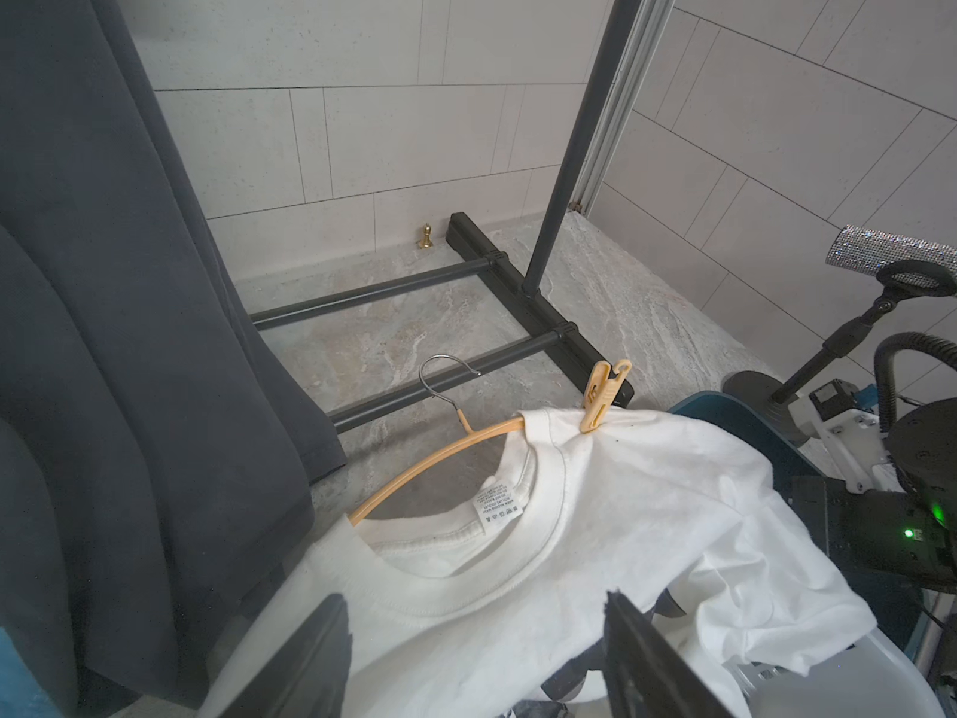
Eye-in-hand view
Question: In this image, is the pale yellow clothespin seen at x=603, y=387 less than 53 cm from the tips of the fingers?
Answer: yes

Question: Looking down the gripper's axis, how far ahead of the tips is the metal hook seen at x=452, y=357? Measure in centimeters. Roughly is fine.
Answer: 38 cm

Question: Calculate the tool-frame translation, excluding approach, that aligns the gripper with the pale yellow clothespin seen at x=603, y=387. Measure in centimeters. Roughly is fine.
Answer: right by 10 cm, then down by 6 cm

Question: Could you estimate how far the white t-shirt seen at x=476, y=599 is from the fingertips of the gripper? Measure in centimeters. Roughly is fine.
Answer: 15 cm

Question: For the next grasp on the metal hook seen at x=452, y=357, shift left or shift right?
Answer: left

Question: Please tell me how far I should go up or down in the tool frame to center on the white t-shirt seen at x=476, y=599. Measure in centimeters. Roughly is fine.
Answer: down by 12 cm

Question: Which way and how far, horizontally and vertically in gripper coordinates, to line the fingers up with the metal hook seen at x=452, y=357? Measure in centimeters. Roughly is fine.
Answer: left by 3 cm, then down by 11 cm

